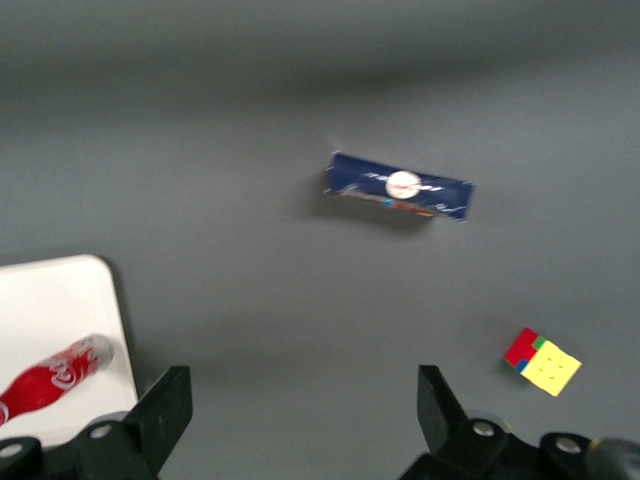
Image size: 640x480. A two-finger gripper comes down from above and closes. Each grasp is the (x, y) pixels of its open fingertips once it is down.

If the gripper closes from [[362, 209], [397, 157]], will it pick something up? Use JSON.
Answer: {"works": true}

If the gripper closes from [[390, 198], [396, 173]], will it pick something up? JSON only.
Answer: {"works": false, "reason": "too_narrow"}

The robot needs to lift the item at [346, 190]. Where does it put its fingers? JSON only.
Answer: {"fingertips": [[390, 211], [402, 162]]}

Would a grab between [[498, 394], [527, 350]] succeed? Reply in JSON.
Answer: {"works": false, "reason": "finger_hits_object"}

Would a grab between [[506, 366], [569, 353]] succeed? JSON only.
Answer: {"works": true}

